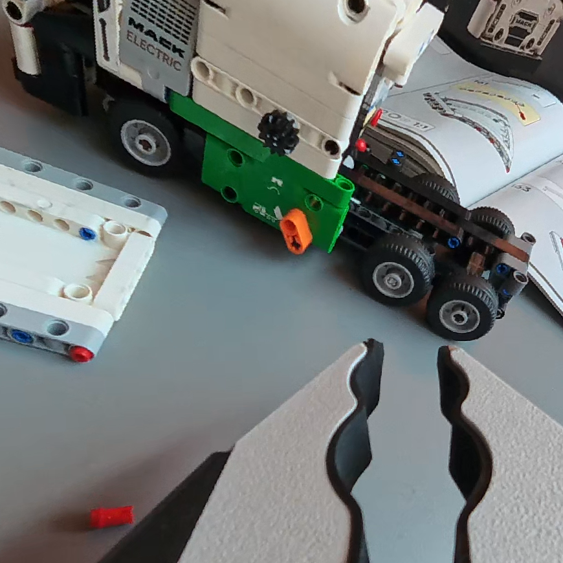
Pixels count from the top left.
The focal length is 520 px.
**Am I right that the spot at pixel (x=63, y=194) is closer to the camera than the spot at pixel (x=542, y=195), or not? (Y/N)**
Y

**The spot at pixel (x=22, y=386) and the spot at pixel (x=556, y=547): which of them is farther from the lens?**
the spot at pixel (x=22, y=386)

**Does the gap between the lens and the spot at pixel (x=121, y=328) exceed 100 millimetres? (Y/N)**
Y

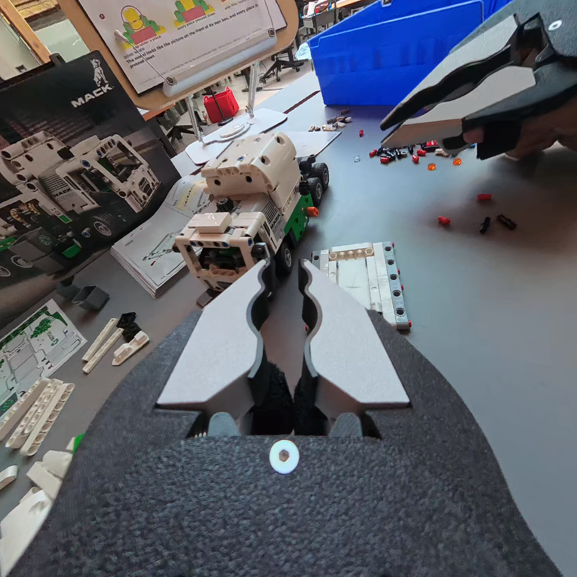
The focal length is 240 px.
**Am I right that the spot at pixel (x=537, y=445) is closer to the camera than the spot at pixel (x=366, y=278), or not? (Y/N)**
Y

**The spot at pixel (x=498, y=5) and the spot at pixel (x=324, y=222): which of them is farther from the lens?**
the spot at pixel (x=498, y=5)

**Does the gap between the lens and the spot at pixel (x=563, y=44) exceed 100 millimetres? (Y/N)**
Y

